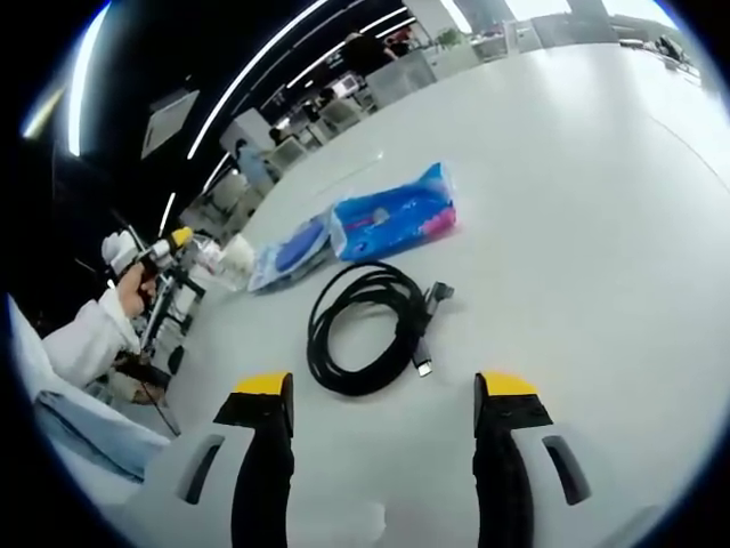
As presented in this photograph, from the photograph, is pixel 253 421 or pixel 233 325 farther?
pixel 233 325

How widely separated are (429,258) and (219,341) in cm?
40.8

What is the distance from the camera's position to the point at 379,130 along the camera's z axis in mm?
585

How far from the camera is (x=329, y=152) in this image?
31.10 inches

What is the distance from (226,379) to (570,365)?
39.0 cm

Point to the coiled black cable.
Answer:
[367, 329]

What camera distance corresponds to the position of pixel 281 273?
0.34 m

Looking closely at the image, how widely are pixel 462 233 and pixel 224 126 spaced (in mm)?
5437

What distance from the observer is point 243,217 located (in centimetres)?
416.3

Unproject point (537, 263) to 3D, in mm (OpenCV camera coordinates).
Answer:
(106, -3, 135)

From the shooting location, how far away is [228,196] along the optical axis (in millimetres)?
4097

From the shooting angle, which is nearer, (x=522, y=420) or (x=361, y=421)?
(x=522, y=420)

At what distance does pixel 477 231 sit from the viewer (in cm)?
18.5

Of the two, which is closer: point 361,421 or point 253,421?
point 253,421

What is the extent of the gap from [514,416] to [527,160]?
23.4 centimetres

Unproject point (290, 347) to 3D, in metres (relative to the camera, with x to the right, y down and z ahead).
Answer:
(-0.093, 0.084, 0.233)

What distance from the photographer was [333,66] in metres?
2.44

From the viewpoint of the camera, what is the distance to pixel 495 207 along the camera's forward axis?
18.6cm
